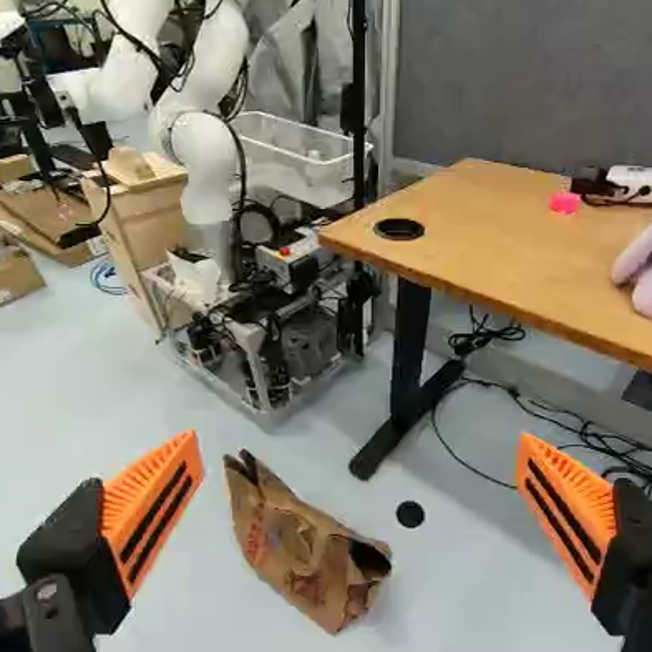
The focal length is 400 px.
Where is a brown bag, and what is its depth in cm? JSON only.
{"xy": [301, 548], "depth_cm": 76.0}
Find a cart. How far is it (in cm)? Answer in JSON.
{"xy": [257, 349], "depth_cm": 99.1}
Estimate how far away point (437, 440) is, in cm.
121.3
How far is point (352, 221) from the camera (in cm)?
72.8
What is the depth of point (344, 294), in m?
1.24
